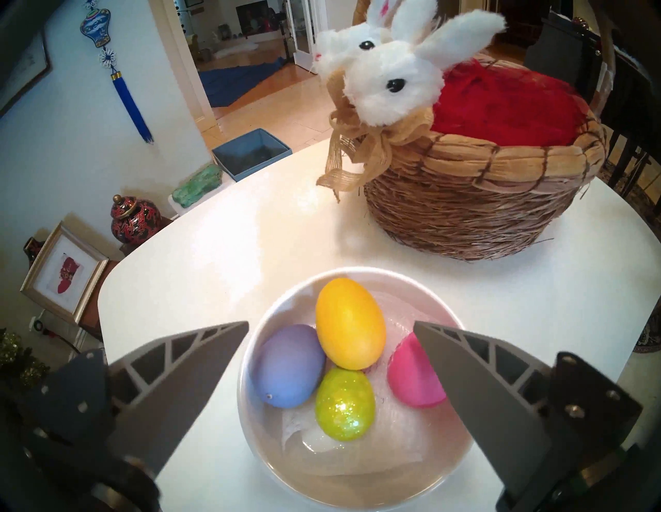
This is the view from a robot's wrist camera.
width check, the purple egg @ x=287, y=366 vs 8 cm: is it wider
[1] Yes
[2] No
[2]
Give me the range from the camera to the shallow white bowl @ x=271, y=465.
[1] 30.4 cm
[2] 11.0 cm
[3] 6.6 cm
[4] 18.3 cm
[2]
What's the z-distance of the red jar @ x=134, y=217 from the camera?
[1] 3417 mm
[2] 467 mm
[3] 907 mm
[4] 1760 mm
[3]
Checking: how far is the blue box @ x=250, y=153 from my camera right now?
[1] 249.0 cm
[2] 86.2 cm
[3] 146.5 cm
[3]
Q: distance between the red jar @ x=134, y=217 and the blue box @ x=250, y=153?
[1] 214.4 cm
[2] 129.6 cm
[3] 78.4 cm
[3]
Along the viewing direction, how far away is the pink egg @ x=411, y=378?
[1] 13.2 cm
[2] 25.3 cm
[1]
